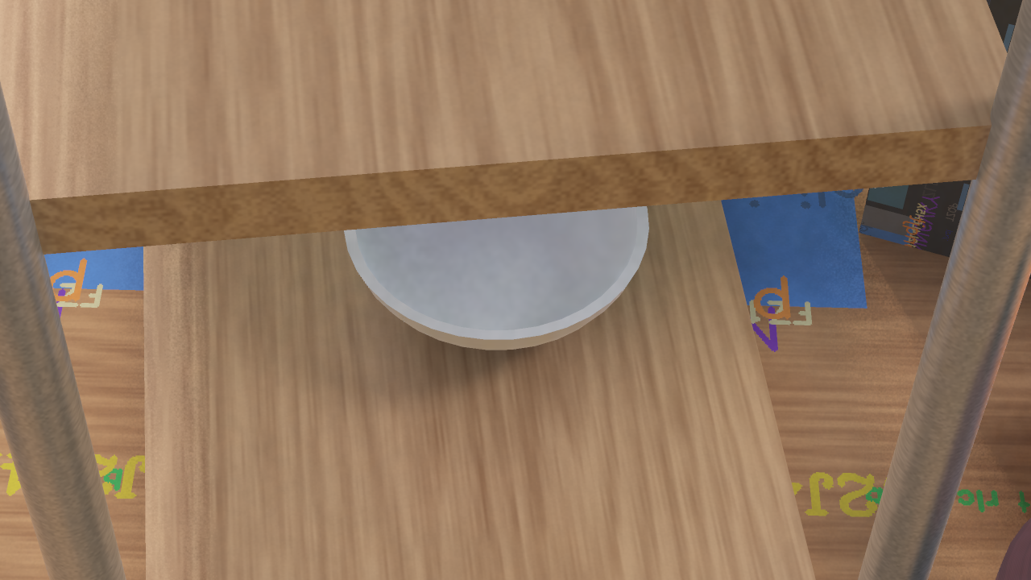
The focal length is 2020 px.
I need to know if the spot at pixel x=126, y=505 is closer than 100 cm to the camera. Yes
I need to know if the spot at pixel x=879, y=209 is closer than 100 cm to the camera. Yes
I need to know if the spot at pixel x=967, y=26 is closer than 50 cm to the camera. Yes
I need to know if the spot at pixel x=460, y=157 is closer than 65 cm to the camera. Yes
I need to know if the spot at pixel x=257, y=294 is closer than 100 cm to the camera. Yes
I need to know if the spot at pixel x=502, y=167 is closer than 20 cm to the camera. No
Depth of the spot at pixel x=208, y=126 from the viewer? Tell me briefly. In this image, the depth of the spot at pixel x=208, y=126 is roughly 31 cm.
